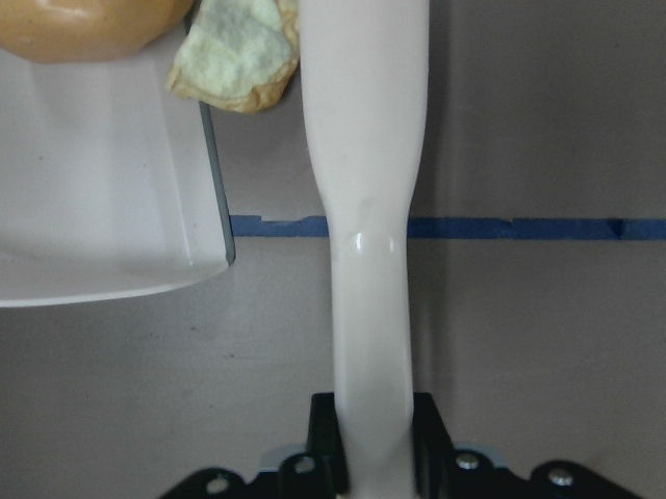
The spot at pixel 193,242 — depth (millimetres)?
228 mm
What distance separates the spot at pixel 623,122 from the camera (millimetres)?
220 mm
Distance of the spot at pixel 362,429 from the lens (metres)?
0.145 m
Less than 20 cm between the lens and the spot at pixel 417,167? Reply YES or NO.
YES
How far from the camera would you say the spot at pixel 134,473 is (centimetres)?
24.3 cm
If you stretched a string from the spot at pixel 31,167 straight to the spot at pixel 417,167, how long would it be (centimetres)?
18.2 cm
